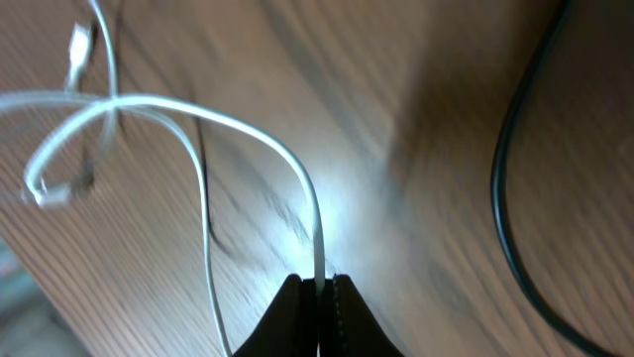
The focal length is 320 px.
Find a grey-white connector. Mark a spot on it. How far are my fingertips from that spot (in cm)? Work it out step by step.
Where the fingertips would meet: pixel (316, 293), depth ≈ 9.5 cm
Grey-white connector: pixel (80, 49), depth ≈ 18.9 cm
Ahead = object depth − fingertip depth = 18.9 − 9.5 = 9.4 cm
Right of the fingertips ≈ -14.1 cm
Down from the fingertips ≈ -11.1 cm
Distance = √(ahead² + right² + down²) = √(9.4² + (-14.1)² + (-11.1)²) = 20.3 cm
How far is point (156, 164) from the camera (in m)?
0.191
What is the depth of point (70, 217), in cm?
21.9
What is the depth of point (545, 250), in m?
0.145
